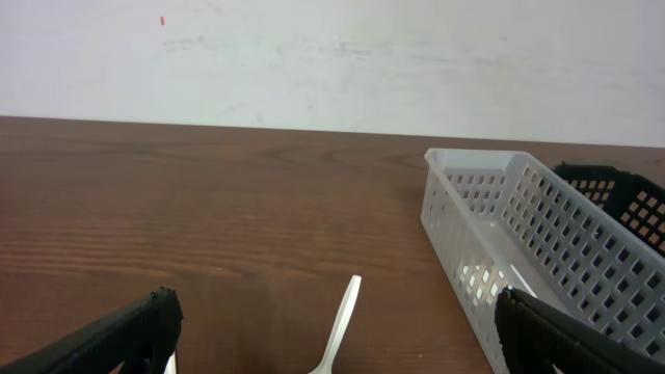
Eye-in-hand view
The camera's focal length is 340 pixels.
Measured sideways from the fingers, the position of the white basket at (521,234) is twenty-one centimetres right.
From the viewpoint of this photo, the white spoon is twenty-eight centimetres away.
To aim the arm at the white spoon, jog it zero centimetres right and sixteen centimetres down.
